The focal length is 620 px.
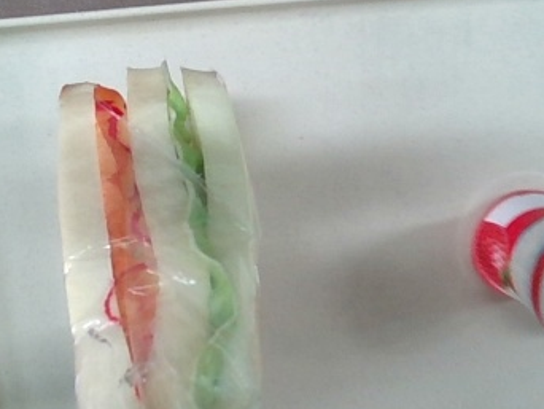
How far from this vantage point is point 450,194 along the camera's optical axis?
28.2cm

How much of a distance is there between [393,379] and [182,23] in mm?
190

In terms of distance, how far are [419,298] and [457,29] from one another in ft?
0.395

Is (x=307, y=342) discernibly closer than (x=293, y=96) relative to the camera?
No

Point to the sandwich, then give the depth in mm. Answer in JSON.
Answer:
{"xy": [159, 312], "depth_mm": 133}

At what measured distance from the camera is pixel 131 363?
128mm

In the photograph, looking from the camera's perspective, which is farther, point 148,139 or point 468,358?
point 468,358

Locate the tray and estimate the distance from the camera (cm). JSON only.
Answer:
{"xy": [374, 89], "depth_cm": 26.9}

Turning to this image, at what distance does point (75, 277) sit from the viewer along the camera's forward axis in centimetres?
13.5

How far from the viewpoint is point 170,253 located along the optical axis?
139mm

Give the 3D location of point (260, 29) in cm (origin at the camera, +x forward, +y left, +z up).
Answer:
(25.8, 0.5, 7.3)

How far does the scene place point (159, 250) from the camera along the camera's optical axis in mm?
139

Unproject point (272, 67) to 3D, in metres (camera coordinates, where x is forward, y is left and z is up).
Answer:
(0.262, 0.000, 0.058)

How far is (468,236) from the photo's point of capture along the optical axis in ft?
0.943

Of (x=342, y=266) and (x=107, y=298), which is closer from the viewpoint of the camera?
(x=107, y=298)

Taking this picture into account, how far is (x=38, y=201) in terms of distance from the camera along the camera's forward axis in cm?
26.1

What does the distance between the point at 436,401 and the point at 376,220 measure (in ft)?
0.316

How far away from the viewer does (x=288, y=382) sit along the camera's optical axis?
293 millimetres

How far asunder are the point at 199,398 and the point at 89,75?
168 millimetres
